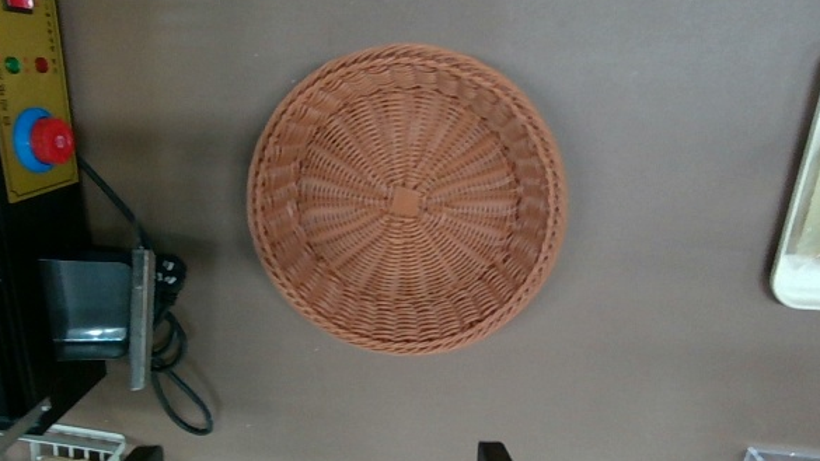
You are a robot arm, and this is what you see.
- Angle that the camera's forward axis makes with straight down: 17 deg
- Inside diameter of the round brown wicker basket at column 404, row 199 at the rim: 27 centimeters
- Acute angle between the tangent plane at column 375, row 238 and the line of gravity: 89 deg
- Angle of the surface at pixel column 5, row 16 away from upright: 1 deg
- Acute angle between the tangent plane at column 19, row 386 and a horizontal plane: 55 deg
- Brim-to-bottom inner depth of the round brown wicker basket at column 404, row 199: 4 centimeters
